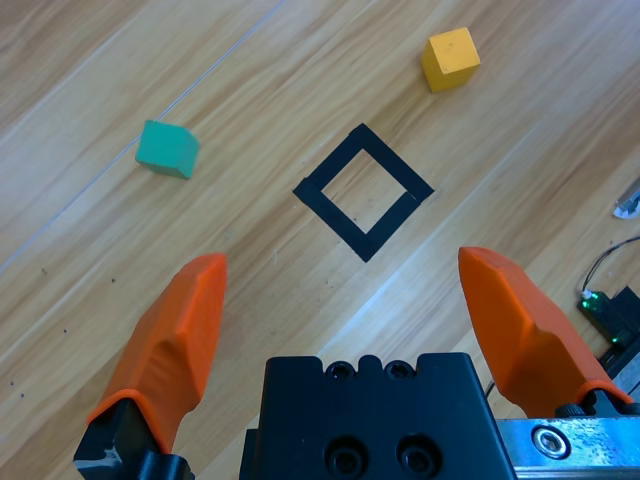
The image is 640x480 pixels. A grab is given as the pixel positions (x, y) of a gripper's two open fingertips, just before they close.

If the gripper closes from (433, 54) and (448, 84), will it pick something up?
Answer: No

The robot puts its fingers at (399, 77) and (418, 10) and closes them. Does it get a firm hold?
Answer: No

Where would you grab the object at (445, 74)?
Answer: [[407, 47], [481, 91]]

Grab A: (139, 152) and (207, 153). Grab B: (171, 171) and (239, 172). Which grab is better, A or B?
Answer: A

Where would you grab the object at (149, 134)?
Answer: [[142, 179], [205, 132]]

